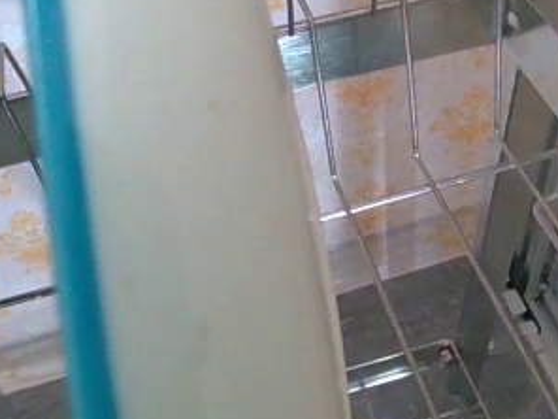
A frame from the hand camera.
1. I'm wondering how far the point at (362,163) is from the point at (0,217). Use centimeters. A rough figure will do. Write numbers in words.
Twenty-two centimetres
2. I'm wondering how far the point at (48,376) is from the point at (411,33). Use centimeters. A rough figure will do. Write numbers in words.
Forty-two centimetres
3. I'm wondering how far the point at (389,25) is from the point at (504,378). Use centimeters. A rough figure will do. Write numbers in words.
Thirty-one centimetres
